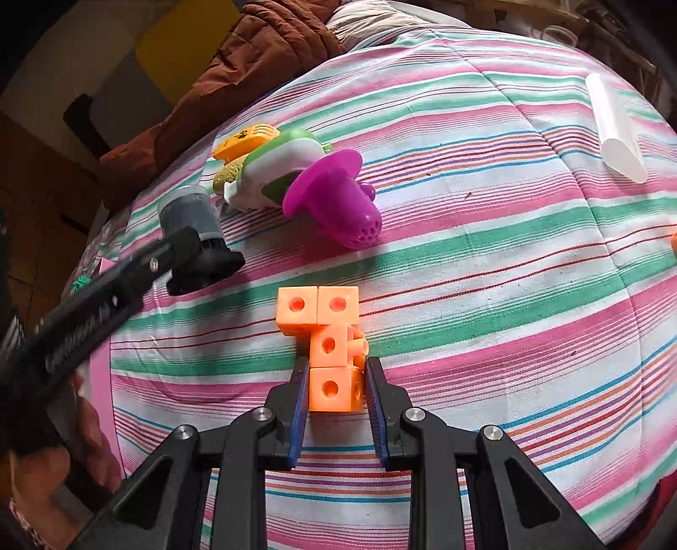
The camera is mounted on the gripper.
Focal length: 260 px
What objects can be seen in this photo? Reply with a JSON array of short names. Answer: ["orange blocks", "purple toy", "green-and-white toy", "orange toy", "grey and black object", "white cylinder", "striped cloth", "brown padded fabric", "black gripper", "hand"]
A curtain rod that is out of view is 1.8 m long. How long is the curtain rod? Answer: 1.8 m
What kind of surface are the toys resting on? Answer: A striped, multicoloured cloth
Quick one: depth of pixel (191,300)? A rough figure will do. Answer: about 19 cm
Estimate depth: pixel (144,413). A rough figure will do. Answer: about 18 cm
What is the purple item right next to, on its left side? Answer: The purple item is right next to a green-and-white toy.
